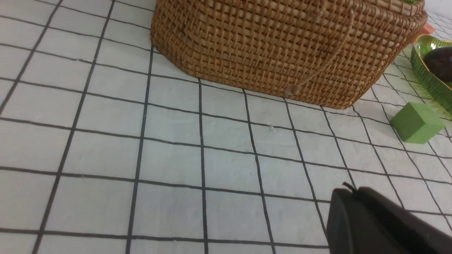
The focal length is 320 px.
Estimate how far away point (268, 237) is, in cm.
22.3
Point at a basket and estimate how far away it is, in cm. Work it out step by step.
Pixel: (283, 53)
Edges: (162, 54), (397, 54)
Size in the image = 397 - 162 = 235 px
Physical size ≈ 23.0 cm
Distance = focal length × physical size / size in the image = 320 × 23.0 / 235 = 31.3 cm
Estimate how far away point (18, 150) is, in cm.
20.4
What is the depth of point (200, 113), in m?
0.288
